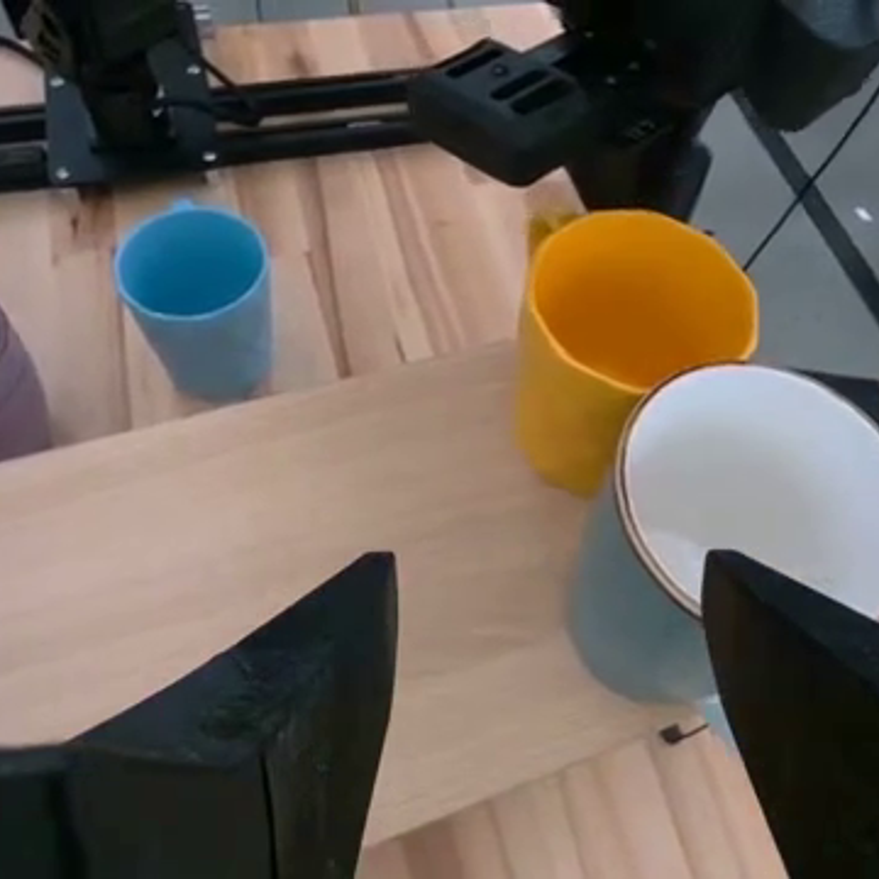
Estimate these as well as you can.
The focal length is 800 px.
fingertip plane to the orange mug (centimeters) = 23.6
the orange mug lateral position vs fingertips (centimeters) = right 5.5
